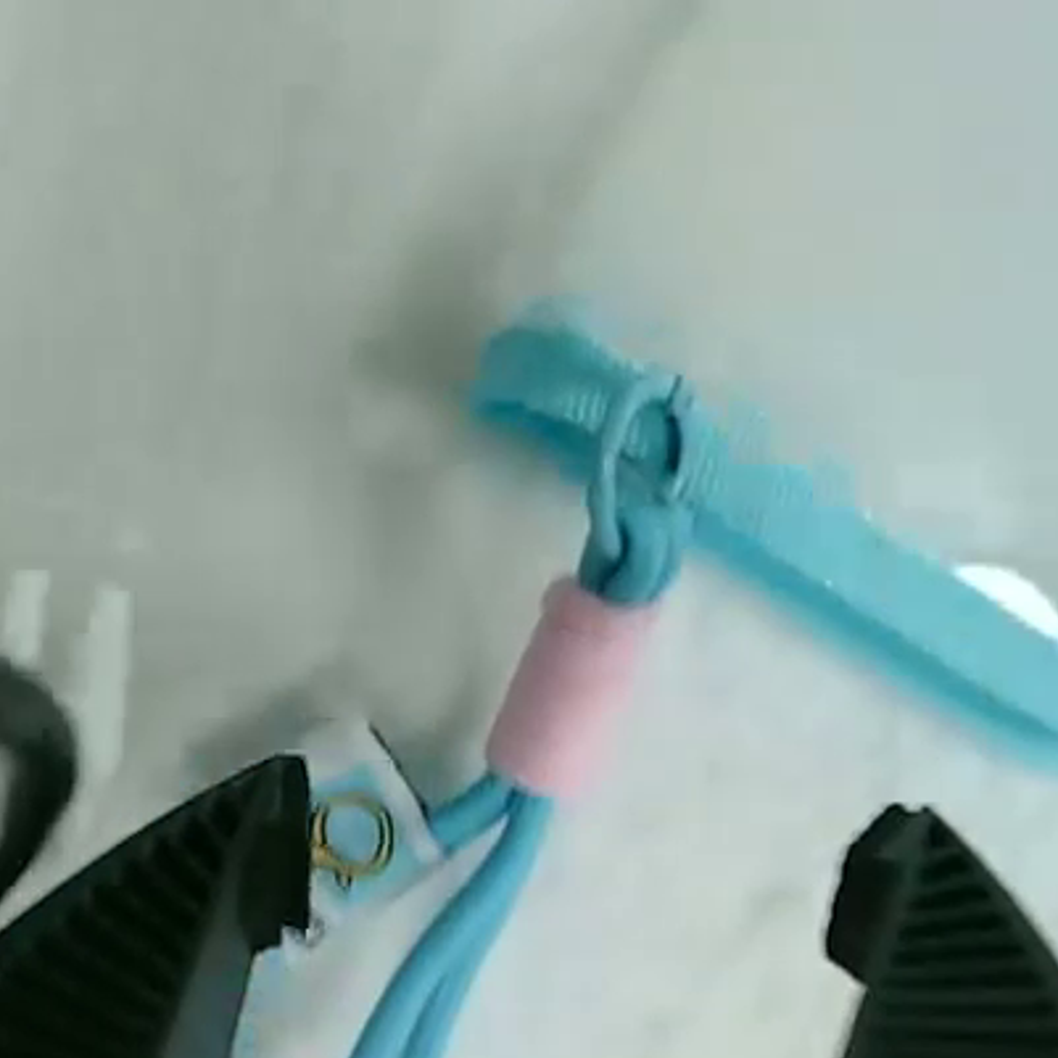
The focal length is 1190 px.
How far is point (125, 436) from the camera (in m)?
0.173
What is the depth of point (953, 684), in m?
0.184
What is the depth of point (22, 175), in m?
0.171
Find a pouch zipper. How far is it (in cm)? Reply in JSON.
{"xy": [642, 444], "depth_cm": 16.4}
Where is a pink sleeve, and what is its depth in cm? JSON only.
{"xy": [558, 721], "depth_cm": 16.8}
